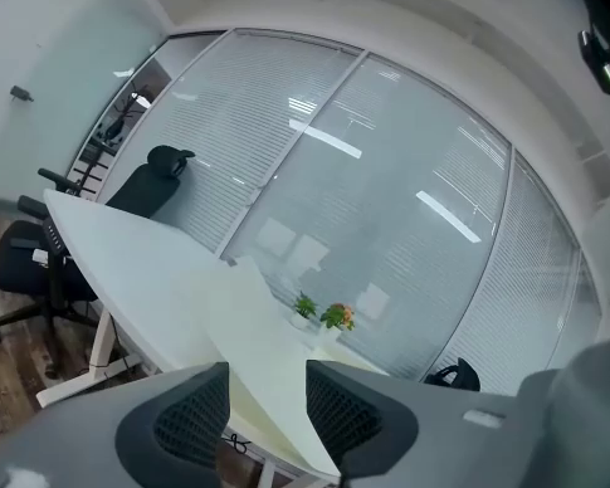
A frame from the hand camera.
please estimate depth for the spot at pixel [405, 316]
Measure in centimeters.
74.4
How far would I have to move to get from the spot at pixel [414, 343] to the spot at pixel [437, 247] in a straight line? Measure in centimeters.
43.1
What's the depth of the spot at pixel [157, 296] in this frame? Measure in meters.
0.234
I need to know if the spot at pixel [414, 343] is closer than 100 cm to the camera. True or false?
True
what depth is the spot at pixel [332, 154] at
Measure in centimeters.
84.4
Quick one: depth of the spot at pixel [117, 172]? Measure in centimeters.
85.5
